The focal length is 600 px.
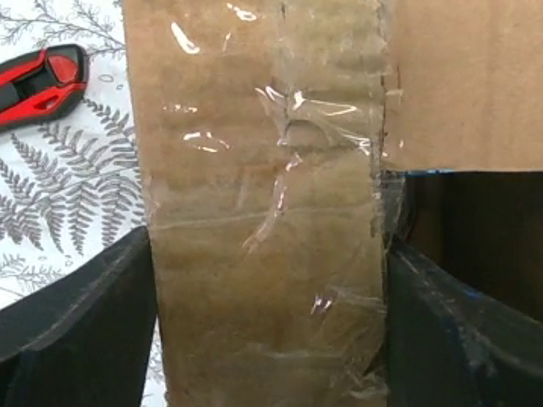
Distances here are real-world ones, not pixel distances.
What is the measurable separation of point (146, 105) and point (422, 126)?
0.057 meters

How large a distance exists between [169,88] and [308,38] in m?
0.030

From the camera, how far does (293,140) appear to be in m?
0.119

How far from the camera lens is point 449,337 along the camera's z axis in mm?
87

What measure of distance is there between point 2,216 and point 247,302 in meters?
0.286

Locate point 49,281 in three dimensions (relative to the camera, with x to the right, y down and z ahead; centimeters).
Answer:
(-13.8, 4.8, 37.3)

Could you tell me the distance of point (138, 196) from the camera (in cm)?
35.5

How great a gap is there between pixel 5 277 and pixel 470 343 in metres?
0.353

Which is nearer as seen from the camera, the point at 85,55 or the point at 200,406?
the point at 200,406

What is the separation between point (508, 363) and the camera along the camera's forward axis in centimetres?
7.1

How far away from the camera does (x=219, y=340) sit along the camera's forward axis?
0.133 m

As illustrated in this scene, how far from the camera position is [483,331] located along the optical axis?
8.6cm

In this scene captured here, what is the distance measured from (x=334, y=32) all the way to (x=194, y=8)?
0.091 ft

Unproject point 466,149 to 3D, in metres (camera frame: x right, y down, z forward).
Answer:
(0.040, -0.011, 0.121)

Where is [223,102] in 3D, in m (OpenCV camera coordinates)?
(-0.010, -0.020, 0.119)

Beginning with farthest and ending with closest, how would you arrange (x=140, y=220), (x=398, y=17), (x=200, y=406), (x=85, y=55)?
1. (x=140, y=220)
2. (x=85, y=55)
3. (x=200, y=406)
4. (x=398, y=17)

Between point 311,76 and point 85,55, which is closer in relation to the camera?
point 311,76

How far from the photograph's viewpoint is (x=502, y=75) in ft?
0.383

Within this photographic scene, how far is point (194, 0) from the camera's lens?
4.50 inches

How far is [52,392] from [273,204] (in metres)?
0.058

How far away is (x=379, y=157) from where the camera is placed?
0.119m

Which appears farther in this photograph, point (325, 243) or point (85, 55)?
point (85, 55)

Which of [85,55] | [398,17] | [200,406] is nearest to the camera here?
[398,17]
